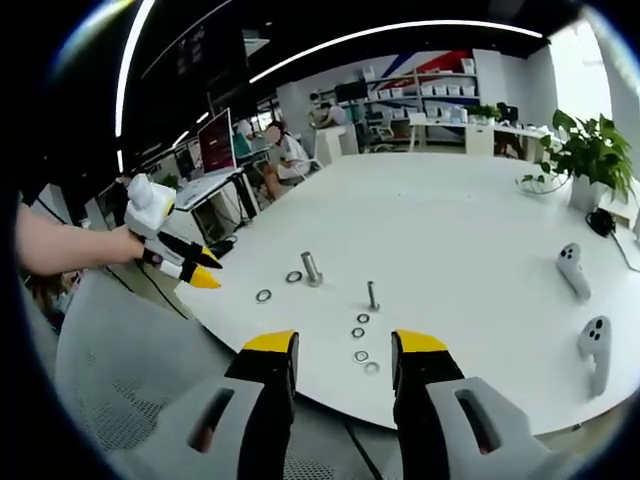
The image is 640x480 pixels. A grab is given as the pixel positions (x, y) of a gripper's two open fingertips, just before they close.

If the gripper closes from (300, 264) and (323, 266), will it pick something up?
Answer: Yes

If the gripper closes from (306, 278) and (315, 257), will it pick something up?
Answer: Yes

